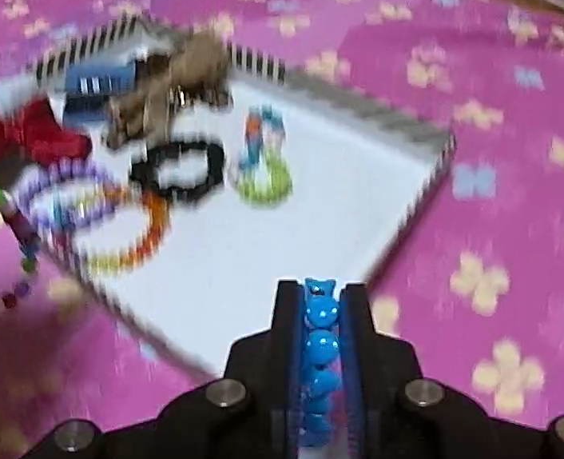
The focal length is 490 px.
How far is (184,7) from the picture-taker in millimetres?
532

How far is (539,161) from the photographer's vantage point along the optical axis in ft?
1.17

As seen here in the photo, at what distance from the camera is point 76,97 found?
0.36 meters

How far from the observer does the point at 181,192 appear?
0.31 meters

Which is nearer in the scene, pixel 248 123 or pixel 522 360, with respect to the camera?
pixel 522 360

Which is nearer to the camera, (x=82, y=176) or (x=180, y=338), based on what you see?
(x=180, y=338)

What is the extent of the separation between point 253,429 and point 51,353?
0.677ft

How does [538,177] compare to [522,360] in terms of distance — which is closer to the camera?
[522,360]

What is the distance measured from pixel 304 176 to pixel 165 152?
0.10 metres

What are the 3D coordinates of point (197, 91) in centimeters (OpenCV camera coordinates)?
(-7.0, -11.1, 38.3)

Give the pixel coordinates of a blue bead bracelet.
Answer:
(319, 356)

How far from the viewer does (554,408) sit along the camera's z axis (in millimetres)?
219

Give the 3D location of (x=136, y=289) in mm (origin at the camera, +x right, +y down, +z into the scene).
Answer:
(-83, 35, 269)

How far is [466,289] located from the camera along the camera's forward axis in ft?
0.90

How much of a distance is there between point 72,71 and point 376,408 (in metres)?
0.39

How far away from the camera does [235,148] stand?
0.35m

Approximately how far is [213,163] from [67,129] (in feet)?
0.39

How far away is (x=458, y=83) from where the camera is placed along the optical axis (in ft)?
1.41
